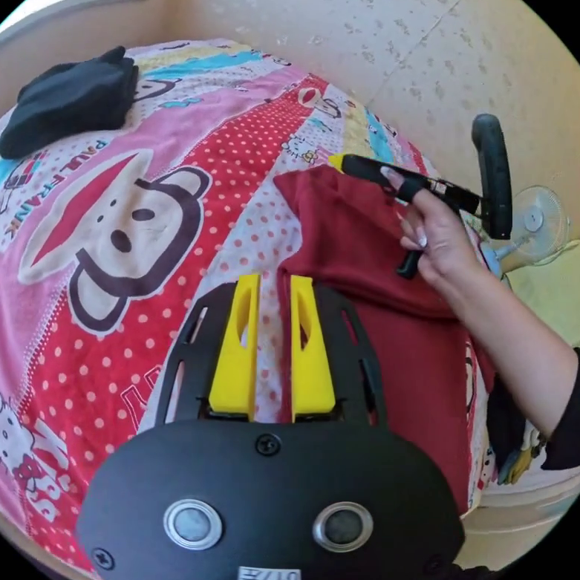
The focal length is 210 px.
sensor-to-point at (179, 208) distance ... 0.205 m
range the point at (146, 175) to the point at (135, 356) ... 0.213 m
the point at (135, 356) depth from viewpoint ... 0.143 m
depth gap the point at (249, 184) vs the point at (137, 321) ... 0.108 m
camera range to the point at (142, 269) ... 0.169 m
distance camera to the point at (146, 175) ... 0.198 m
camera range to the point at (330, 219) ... 0.279 m
